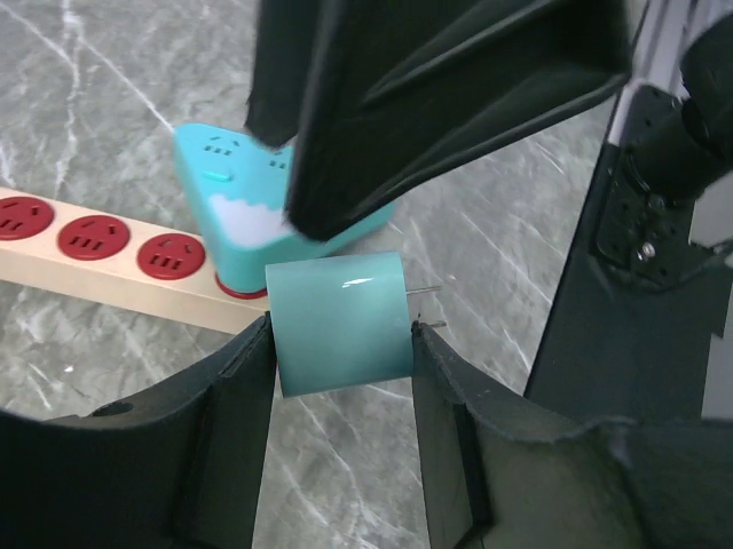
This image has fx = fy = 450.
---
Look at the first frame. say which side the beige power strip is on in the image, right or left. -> Left.
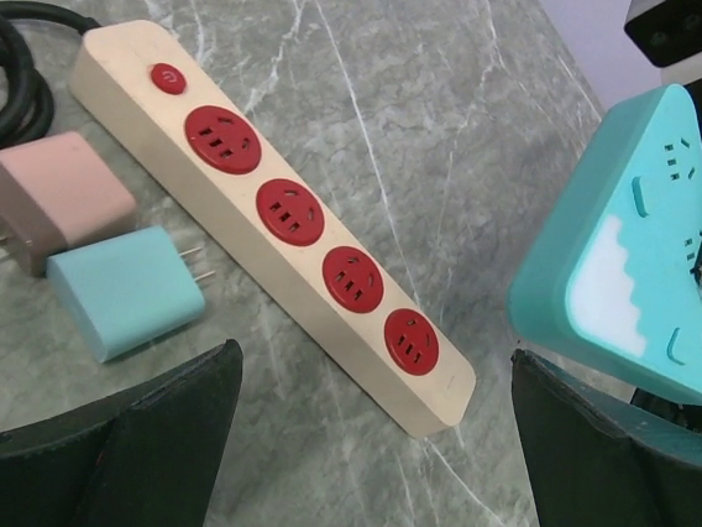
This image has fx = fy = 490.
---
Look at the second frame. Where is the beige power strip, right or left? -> Left.
